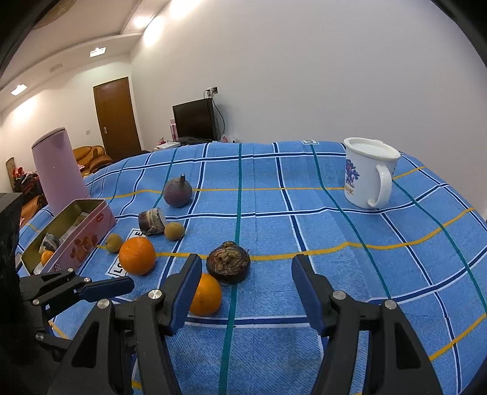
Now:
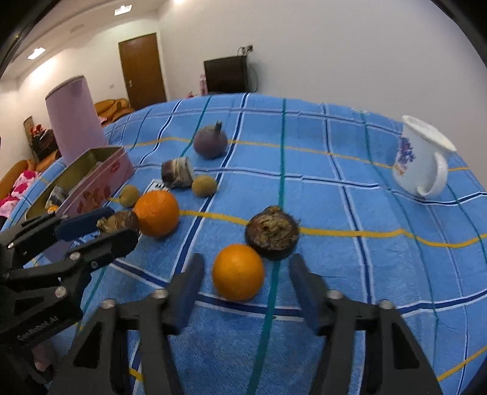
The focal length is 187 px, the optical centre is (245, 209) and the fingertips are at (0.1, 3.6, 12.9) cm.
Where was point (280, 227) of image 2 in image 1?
[231, 256]
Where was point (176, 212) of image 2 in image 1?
[153, 254]
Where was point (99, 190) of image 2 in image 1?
[87, 238]
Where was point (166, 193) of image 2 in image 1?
[144, 239]
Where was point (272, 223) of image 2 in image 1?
[224, 254]
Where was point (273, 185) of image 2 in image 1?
[231, 224]
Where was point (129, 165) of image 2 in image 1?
[111, 216]
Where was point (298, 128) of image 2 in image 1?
[254, 169]
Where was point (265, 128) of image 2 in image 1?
[224, 174]
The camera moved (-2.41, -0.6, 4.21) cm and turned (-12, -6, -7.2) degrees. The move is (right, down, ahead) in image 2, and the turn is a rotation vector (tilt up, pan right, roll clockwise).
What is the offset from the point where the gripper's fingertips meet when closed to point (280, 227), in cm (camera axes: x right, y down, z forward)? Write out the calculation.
Match in image 1: (231, 256)
Lens distortion: small
With the camera's turn undone = (231, 256) rotated by (12, 6, 7.2) degrees = (248, 215)
Parallax in x = 248 − 280 = -32 px
Pixels from centre = 248 − 245 = 3 px
Depth = (focal length × move right − pixels from centre × move ahead) / parallax = (187 × (-2.41) − 3 × 4.21) / (-32) = (-450.67 − 12.63) / (-32) = -463.3 / (-32) = 14.5 cm
Right of the camera = (x − centre x) × depth / focal length = (280 − 245) × 14.5 / 187 = 2.7 cm
Down from the camera = (y − centre y) × depth / focal length = (227 − 209) × 14.5 / 187 = 1.4 cm
From the fingertips = (right, down, depth) − fingertips = (2.7, 1.4, 14.5) − (0.1, 3.6, 12.9) = (2.6, -2.2, 1.6) cm
Would the fingertips close on that exact spot? no
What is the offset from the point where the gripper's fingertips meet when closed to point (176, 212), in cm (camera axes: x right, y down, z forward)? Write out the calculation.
Match in image 1: (153, 254)
Lens distortion: too large to triangulate
Depth ≈ 16.3 cm
Right of the camera ≈ -6.3 cm
Down from the camera ≈ 0.3 cm
From the fingertips = (right, down, depth) − fingertips = (-6.3, 0.3, 16.3) − (0.1, 3.6, 12.9) = (-6.4, -3.3, 3.4) cm
Would the fingertips close on that exact spot? no
